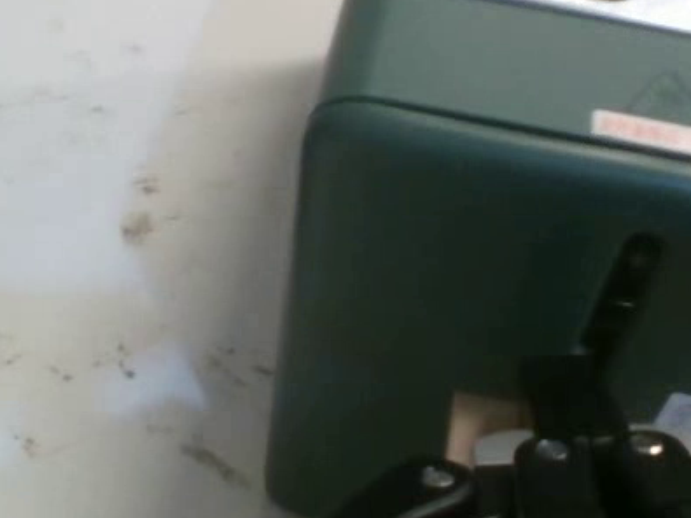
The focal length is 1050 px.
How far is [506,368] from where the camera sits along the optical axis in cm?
23.1

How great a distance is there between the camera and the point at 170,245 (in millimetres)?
383

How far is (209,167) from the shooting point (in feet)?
1.34

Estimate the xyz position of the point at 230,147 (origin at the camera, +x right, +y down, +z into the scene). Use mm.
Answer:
(-45, -44, 417)

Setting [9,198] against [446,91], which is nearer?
[446,91]

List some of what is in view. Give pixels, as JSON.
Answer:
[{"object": "small tan knob", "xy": [485, 427]}]

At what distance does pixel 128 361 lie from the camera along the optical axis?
349 mm

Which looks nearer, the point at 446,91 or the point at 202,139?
the point at 446,91

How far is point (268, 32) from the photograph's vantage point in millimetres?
464

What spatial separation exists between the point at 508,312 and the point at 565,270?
18mm

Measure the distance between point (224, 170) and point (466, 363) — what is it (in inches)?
7.89

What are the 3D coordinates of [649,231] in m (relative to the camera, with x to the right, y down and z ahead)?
(0.055, -0.005, 0.191)

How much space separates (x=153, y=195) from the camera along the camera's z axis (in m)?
0.40

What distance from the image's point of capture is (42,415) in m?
0.33

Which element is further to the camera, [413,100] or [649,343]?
[649,343]

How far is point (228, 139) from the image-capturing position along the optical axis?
1.379ft

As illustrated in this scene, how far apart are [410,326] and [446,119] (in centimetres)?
5.4

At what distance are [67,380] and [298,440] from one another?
10.3 centimetres
